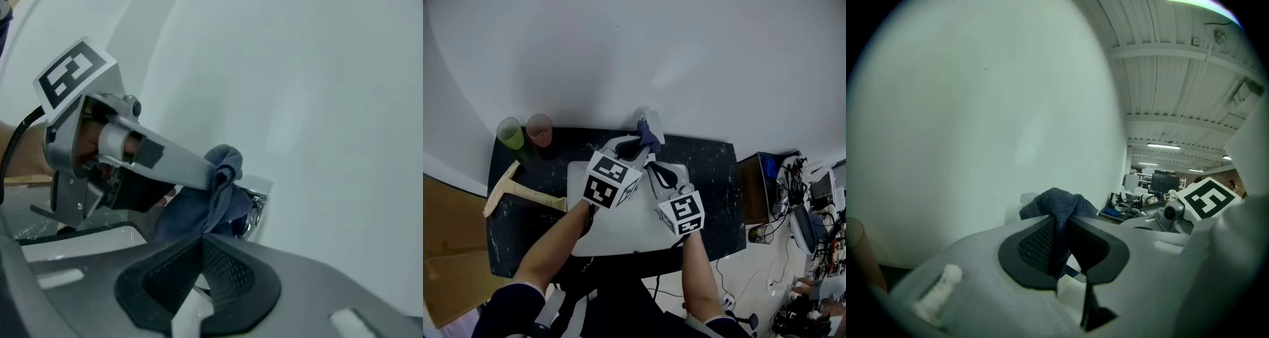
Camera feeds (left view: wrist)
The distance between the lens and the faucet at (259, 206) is 18 cm.
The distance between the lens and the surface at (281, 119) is 23 cm.
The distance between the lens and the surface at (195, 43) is 34 cm.
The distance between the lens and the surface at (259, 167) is 25 cm.
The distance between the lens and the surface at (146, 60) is 45 cm.
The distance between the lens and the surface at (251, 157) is 26 cm.
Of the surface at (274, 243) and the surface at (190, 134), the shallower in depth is the surface at (274, 243).
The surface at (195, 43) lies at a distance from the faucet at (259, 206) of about 49 cm.
